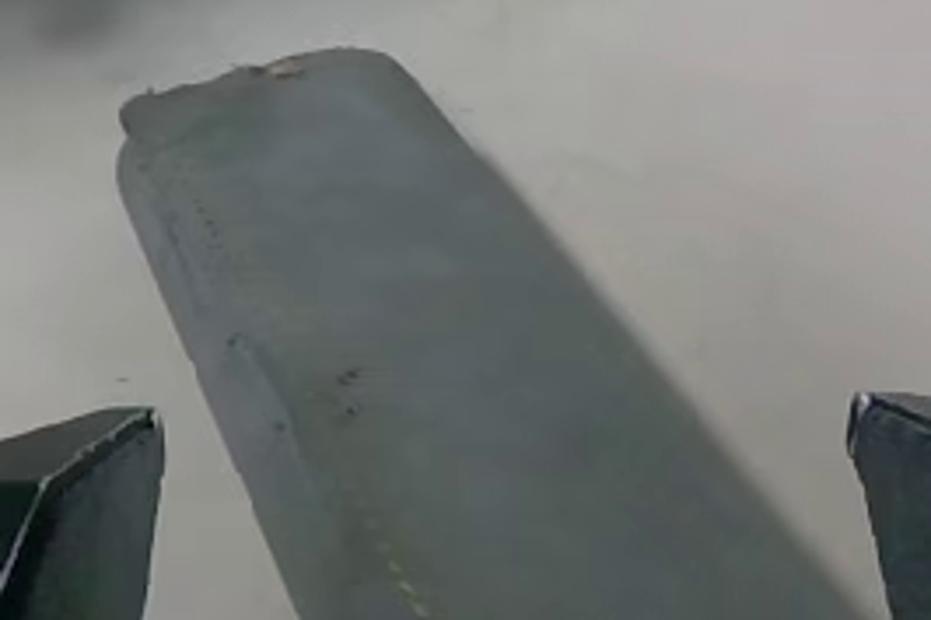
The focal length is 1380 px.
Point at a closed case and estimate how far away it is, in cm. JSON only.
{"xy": [470, 481], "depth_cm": 16.6}
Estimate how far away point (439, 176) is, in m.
0.21
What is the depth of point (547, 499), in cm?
16.3
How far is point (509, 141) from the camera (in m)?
0.26
